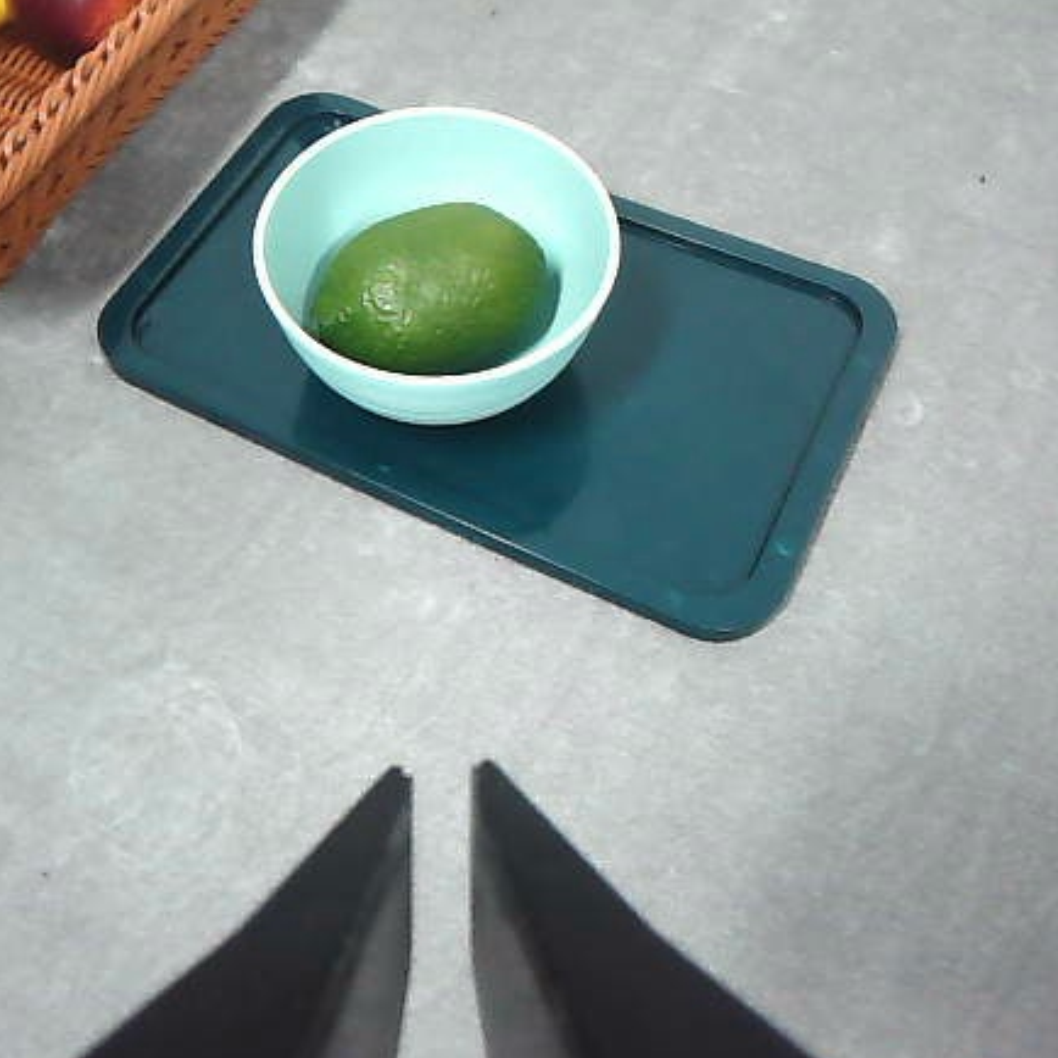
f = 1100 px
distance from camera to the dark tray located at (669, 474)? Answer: 38.3 centimeters
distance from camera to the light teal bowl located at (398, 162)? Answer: 39.1 centimeters
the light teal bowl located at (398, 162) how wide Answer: 11.7 centimeters
